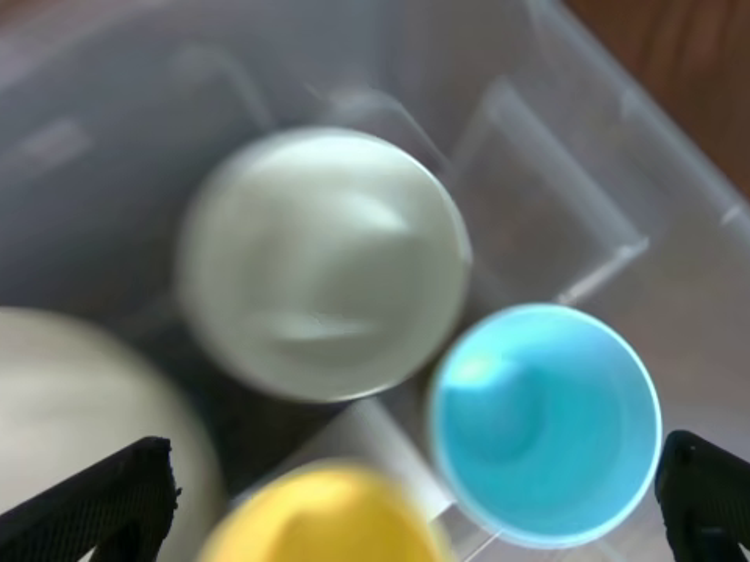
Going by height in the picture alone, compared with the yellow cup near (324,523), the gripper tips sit higher.
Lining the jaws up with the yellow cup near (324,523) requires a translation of 2 cm left and 5 cm down.
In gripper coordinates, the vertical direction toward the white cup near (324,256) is down.
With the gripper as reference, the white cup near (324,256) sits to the left.
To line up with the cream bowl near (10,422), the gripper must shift left.
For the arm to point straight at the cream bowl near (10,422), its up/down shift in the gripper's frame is 6 cm down.
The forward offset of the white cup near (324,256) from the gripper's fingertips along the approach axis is 14 cm.
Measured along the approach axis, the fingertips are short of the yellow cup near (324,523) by 3 cm.
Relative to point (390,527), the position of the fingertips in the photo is higher.
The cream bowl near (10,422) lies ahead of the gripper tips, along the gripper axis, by 7 cm.
